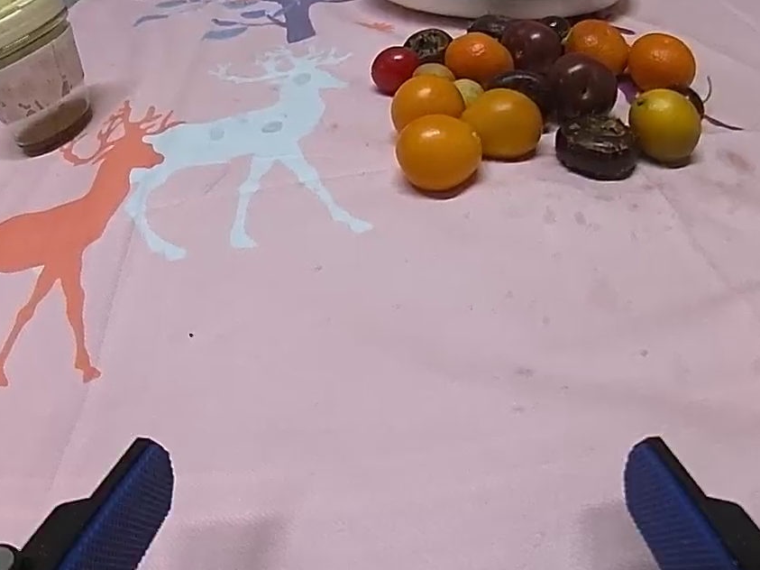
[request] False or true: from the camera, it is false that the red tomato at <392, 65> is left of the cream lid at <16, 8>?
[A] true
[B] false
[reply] [A]
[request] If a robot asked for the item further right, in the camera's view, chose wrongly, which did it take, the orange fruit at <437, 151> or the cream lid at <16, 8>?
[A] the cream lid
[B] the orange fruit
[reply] [A]
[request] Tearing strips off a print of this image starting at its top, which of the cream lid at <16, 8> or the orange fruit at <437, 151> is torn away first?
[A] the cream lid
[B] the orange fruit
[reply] [A]
